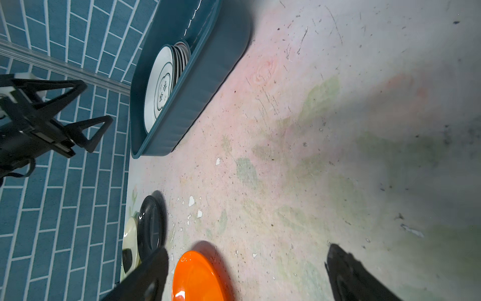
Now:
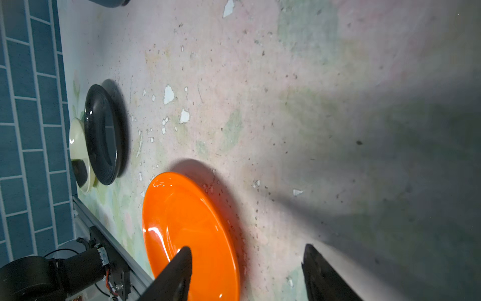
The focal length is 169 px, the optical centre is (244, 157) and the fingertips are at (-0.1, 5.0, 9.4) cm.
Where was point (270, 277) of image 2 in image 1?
out of view
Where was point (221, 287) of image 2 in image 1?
out of view
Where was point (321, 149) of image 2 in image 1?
[259, 229]
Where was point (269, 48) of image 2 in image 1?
[234, 180]
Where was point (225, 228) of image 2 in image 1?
[222, 289]
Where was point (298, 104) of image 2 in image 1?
[248, 207]
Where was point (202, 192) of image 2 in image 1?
[208, 263]
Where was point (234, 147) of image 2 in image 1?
[224, 231]
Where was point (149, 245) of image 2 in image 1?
out of view
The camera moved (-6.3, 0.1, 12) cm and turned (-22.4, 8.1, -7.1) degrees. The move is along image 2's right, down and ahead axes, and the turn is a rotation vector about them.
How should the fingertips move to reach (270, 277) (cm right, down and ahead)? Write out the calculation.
Same point in image 1: out of view, so can't triangulate
Depth ~ 13.1 cm
Right of the camera ~ 2.0 cm
Down from the camera ~ 8.7 cm
Offset = (right, down, depth) - fingertips = (2.0, 8.7, 13.1) - (-0.1, 5.0, 9.4) = (2.1, 3.7, 3.7) cm
Between the fingers? no
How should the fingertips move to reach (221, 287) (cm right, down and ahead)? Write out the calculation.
Same point in image 1: out of view, so can't triangulate
Depth ~ 15.5 cm
Right of the camera ~ -2.1 cm
Down from the camera ~ 11.1 cm
Offset = (right, down, depth) - fingertips = (-2.1, 11.1, 15.5) - (-0.1, 5.0, 9.4) = (-2.0, 6.1, 6.1) cm
Between the fingers? no
